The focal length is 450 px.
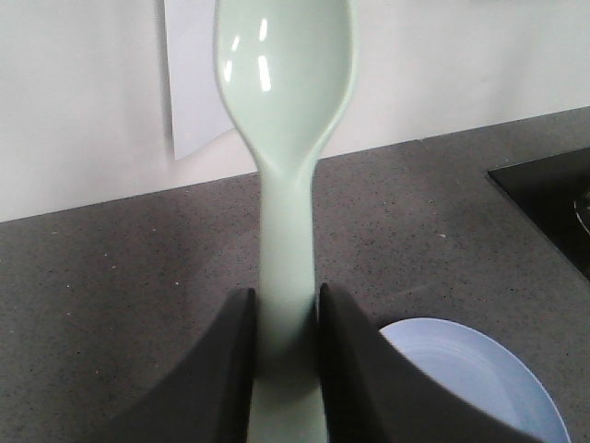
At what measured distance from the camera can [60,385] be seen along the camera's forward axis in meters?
0.440

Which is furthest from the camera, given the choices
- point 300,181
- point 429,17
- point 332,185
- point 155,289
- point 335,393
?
point 332,185

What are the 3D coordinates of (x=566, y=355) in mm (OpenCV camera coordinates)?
(321, 176, 520)

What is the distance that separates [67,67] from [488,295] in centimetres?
54.0

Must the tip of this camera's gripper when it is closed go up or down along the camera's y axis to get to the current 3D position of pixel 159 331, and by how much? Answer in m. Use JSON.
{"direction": "down", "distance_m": 0.109}

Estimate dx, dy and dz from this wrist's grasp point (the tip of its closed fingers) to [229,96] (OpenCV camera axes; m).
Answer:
(-0.016, -0.060, 0.010)

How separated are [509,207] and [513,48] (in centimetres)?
23.7

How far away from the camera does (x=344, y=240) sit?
1.967 ft

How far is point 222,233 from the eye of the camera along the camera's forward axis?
586 mm

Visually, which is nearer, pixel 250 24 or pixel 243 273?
pixel 250 24

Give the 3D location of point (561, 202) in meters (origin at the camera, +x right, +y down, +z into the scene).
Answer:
(0.414, 0.002, 0.683)

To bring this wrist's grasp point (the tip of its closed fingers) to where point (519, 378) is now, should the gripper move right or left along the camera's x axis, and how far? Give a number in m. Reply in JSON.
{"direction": "right", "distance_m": 0.242}

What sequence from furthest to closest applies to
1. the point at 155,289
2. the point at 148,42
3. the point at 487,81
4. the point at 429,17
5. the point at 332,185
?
1. the point at 487,81
2. the point at 332,185
3. the point at 429,17
4. the point at 155,289
5. the point at 148,42

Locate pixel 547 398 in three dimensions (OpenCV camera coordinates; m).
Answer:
(0.261, 0.196, 0.454)

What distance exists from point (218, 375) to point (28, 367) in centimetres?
46.1

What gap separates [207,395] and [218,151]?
55.8 cm

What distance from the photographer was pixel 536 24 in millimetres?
664

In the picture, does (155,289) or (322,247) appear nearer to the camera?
(155,289)

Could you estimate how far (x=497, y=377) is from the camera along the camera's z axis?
48.1 cm

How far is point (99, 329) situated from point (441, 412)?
1.579 ft

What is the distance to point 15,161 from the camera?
0.508 m

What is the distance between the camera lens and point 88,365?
0.456 meters

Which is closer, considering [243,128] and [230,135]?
[243,128]

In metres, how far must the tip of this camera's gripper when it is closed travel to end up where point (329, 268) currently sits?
0.453

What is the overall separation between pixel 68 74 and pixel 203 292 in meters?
0.271

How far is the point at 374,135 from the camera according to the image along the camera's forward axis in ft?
2.331

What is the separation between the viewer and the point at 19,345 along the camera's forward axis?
0.461m
